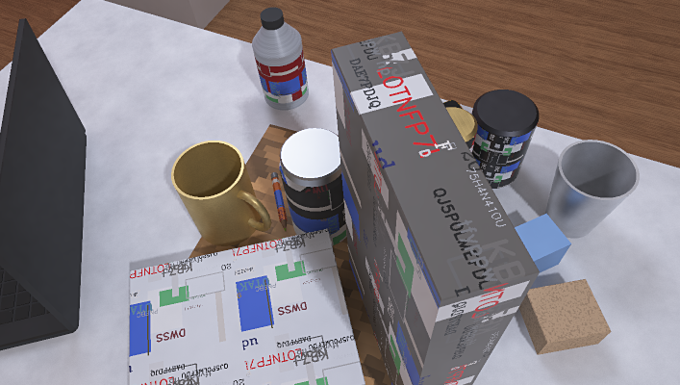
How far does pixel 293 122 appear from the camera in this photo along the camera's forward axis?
76.9 cm

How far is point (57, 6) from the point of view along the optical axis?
201.0 centimetres

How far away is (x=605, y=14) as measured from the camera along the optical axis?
1789 mm

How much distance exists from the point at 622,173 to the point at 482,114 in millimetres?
164

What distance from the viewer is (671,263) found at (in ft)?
2.017

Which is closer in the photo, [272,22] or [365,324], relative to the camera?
[365,324]

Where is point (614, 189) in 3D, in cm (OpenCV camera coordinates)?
(31.0, -0.4, 60.6)

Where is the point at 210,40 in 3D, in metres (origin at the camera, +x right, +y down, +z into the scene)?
(-0.221, -0.258, 0.884)

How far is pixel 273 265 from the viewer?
573mm

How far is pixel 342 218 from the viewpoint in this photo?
607 mm

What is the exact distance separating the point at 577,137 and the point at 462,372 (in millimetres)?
1286

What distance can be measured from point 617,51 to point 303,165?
59.95 inches

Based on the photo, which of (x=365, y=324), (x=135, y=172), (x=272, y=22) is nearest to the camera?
(x=365, y=324)

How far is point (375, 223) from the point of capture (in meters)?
0.380

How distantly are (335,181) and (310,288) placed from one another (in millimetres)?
117

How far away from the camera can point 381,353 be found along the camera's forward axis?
566mm
